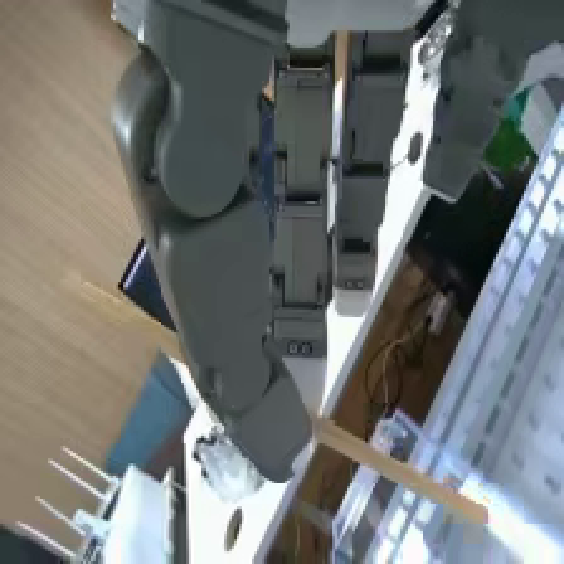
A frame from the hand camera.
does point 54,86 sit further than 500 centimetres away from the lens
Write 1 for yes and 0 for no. 0
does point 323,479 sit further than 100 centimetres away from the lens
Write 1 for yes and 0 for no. 1
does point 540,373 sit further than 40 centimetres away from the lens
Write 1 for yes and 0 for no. 0
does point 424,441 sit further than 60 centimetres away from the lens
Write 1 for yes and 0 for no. 0
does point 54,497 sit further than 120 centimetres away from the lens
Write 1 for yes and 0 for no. 1
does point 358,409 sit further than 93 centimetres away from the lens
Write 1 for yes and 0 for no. 1
